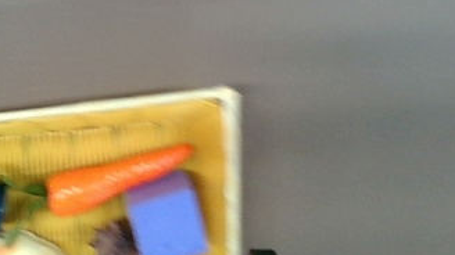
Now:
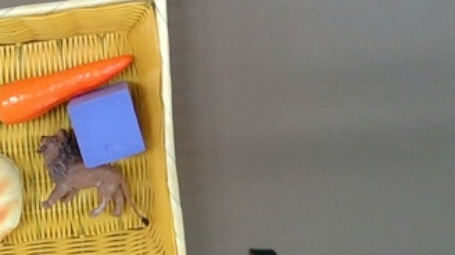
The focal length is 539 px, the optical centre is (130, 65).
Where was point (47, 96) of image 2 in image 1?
[103, 189]
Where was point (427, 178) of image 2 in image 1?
out of view
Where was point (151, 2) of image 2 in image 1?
[218, 98]
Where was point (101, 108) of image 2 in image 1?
[163, 209]
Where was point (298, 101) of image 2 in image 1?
[357, 190]
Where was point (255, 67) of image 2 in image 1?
[315, 155]
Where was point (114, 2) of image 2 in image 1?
[182, 100]
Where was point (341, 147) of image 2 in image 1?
[399, 236]
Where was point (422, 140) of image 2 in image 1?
out of view
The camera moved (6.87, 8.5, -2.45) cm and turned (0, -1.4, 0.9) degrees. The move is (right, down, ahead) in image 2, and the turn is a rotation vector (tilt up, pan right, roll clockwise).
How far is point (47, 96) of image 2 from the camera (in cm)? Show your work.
Same point in image 1: (103, 189)
Lens distortion: small
Without the rotation = (103, 189) rotated by (0, 1.4, -0.9) degrees = (118, 189)
Disparity in y = 189 - 96 = 93 px
Pixels from centre = 189 - 65 = 124 px
Depth = (focal length × move down - pixels from centre × move ahead) / disparity = (539 × 8.5 - 124 × (-2.45)) / 93 = (4581.5 - (-303.8)) / 93 = 4885.3 / 93 = 52.5 cm
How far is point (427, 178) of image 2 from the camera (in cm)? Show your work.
Same point in image 1: out of view, so can't triangulate
Depth ≈ 56.9 cm
